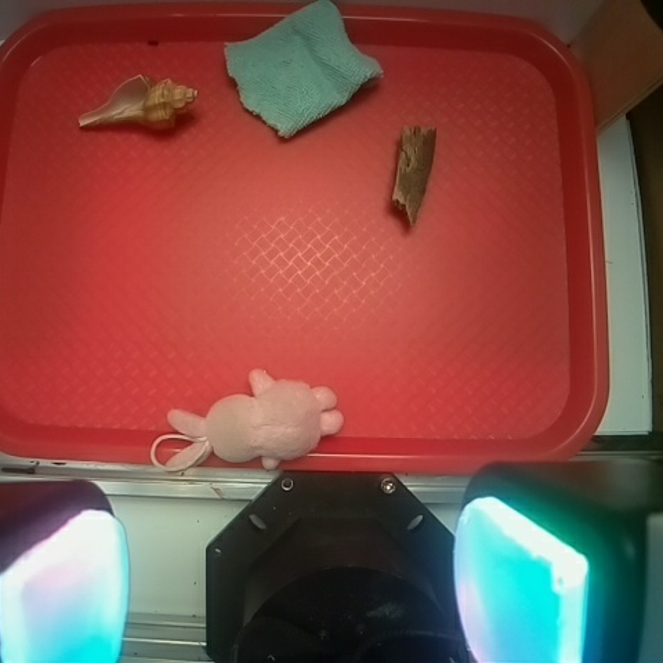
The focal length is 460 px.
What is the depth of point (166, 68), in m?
0.31
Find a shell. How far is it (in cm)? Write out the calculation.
Location: (144, 102)
Edges: (137, 121), (138, 76)
Apparent span = √((138 - 137)² + (121 - 76)²) = 45 px
Actual span ≈ 2.8 cm
Depth = focal length · actual span / apparent span = 460 · 2.8 / 45 = 28.6 cm
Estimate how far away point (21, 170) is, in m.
0.31
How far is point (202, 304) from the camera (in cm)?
29.7
